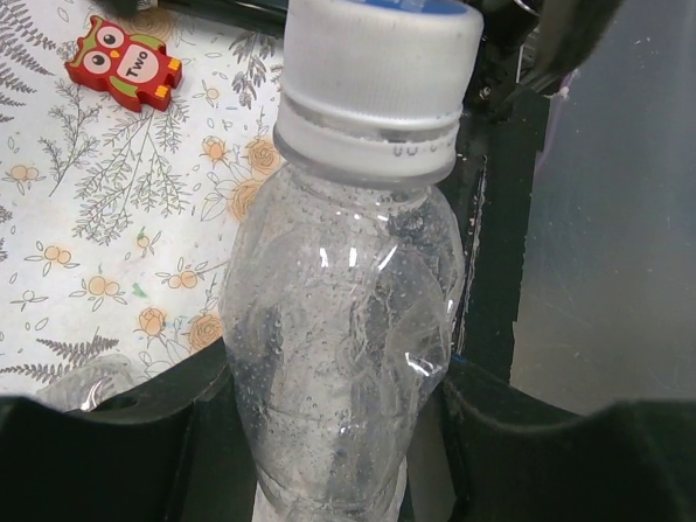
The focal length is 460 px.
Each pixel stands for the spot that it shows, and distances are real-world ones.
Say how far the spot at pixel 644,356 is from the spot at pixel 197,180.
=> 45.8 cm
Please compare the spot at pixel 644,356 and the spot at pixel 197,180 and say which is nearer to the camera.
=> The spot at pixel 197,180
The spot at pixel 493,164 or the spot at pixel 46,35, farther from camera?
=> The spot at pixel 493,164
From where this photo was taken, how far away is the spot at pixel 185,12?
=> 35.4 cm
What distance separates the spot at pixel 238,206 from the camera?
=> 35.5 cm
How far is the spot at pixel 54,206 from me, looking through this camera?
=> 31.2 cm
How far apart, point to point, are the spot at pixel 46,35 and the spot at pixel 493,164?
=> 38.8 cm
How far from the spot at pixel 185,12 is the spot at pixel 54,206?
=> 17.9 cm
